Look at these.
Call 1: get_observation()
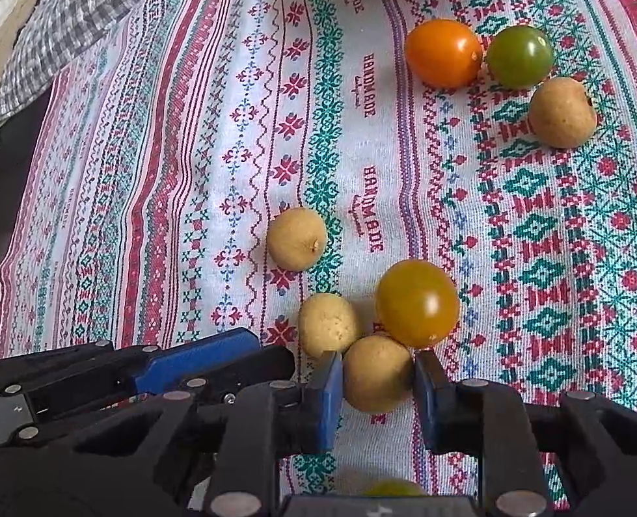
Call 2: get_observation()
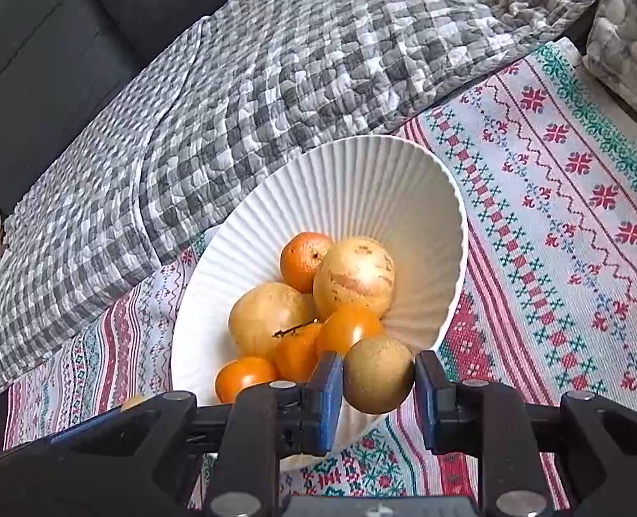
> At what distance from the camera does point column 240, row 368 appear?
25.0 cm
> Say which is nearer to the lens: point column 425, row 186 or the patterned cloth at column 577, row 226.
the patterned cloth at column 577, row 226
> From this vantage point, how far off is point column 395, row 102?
32.4 cm
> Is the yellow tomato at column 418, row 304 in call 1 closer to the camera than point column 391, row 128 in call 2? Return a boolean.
true
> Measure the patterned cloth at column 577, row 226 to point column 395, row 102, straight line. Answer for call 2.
16.0 cm
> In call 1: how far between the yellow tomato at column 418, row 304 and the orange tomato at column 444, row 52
10.5 cm
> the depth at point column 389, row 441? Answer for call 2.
22.0 cm
